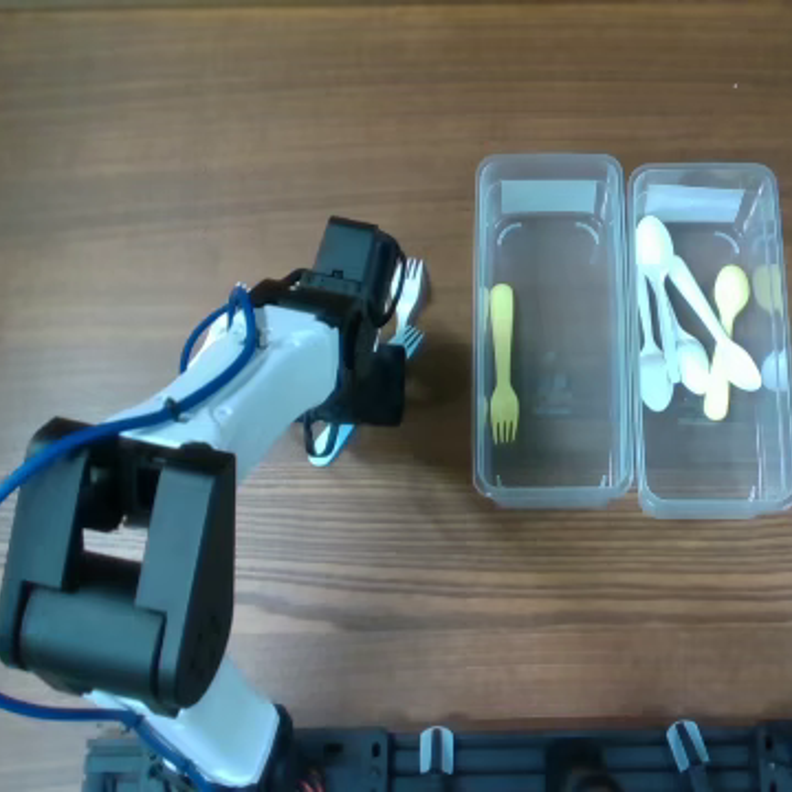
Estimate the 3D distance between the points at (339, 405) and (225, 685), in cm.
26.1
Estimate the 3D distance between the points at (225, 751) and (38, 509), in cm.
23.2
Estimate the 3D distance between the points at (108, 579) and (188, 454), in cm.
7.1
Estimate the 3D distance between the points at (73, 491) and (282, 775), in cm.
32.1
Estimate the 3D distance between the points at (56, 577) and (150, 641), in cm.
5.3
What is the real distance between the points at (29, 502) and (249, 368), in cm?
13.8
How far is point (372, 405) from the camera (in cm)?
83.0
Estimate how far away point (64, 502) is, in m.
0.46
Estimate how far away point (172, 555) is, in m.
0.46
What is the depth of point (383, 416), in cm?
82.9
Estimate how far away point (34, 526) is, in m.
0.46
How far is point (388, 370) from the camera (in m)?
0.84
